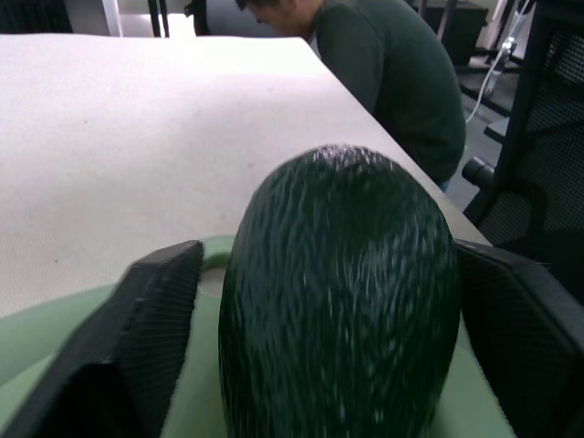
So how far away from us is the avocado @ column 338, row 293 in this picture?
6.7 cm.

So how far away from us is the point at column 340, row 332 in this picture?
6.5 cm.

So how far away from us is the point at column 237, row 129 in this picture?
23.9 cm.

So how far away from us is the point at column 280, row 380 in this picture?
6.4 cm.

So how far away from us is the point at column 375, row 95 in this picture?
67.2 cm.

